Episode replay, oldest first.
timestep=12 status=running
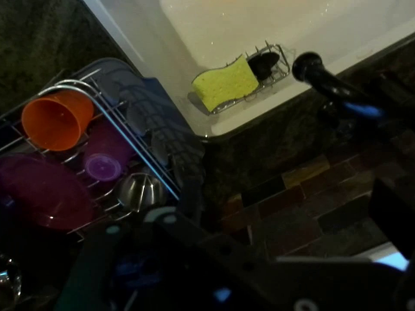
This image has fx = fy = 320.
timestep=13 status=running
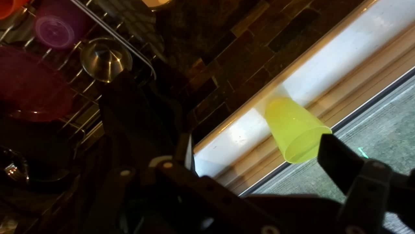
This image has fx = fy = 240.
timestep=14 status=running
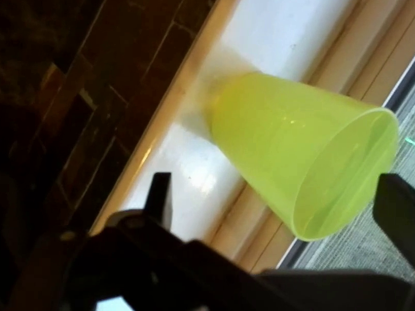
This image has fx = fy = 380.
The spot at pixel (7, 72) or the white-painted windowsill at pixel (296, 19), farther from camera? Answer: Comparing the white-painted windowsill at pixel (296, 19) and the spot at pixel (7, 72), the more distant object is the spot at pixel (7, 72).
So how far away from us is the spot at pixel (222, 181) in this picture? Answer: Along the camera's viewing axis, the spot at pixel (222, 181) is 27.4 centimetres out.
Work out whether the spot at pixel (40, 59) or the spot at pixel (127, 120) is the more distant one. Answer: Between the spot at pixel (40, 59) and the spot at pixel (127, 120), the one lying at greater depth is the spot at pixel (40, 59).
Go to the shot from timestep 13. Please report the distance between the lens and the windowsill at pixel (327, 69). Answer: The windowsill at pixel (327, 69) appears at a camera distance of 37.6 centimetres.
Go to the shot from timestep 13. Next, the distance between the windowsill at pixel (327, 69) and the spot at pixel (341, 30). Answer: Measured point to point, the windowsill at pixel (327, 69) and the spot at pixel (341, 30) are 6.1 centimetres apart.
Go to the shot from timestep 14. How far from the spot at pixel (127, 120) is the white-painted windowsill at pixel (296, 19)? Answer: Straight-line distance, the white-painted windowsill at pixel (296, 19) to the spot at pixel (127, 120): 14.1 centimetres.
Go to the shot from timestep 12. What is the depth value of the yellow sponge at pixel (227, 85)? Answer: The camera depth at the yellow sponge at pixel (227, 85) is 62.0 centimetres.
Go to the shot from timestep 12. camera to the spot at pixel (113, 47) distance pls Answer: The z-distance from the camera to the spot at pixel (113, 47) is 52.5 centimetres.
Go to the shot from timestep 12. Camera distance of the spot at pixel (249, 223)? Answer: Relative to the camera, the spot at pixel (249, 223) sits at a depth of 62.8 centimetres.
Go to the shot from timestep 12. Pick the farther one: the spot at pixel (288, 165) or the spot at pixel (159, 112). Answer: Of the pair the spot at pixel (288, 165) and the spot at pixel (159, 112), the one farther out is the spot at pixel (288, 165).
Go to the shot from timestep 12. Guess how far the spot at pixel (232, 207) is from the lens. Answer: From where the picture was taken, the spot at pixel (232, 207) is about 69.1 centimetres away.
